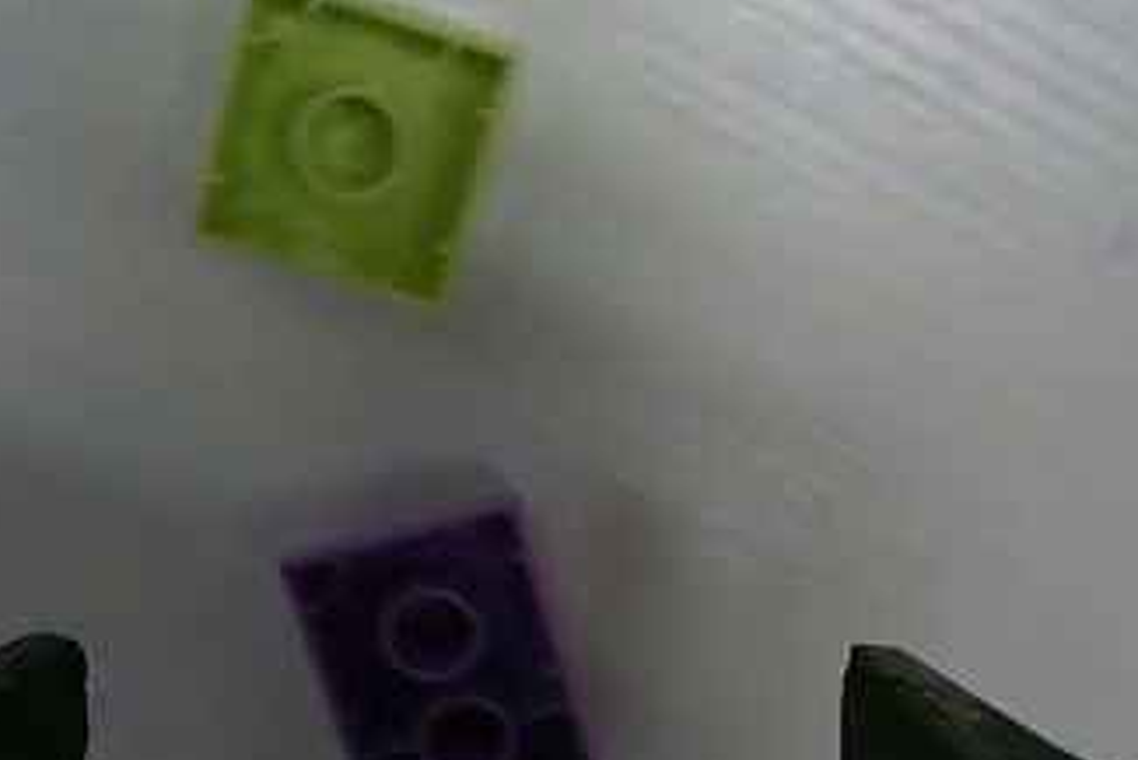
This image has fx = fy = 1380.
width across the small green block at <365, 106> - 0.034 metres
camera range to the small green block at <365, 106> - 0.177 metres
